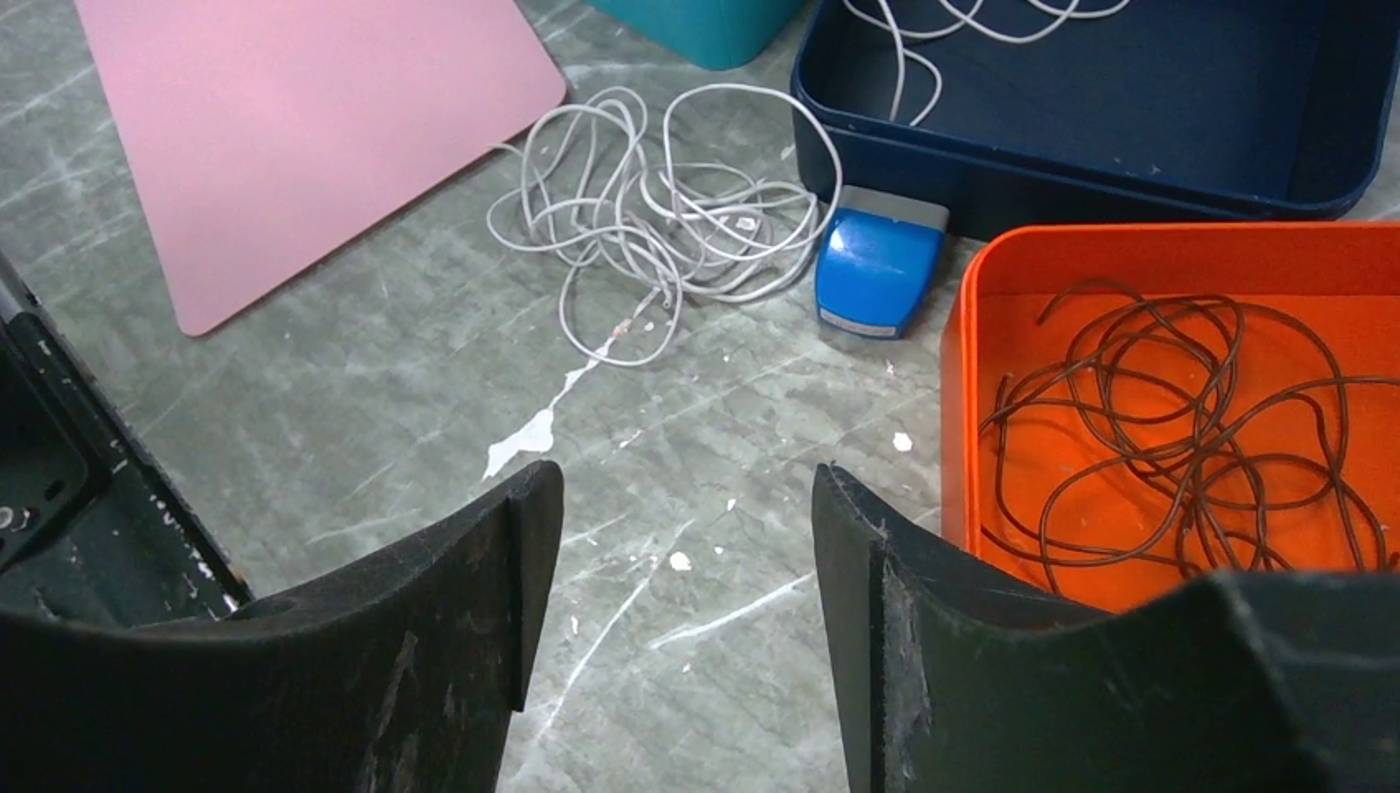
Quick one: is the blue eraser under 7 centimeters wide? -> Yes
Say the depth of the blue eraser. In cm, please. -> 26.7 centimeters
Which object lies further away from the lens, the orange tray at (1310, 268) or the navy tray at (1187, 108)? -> The navy tray
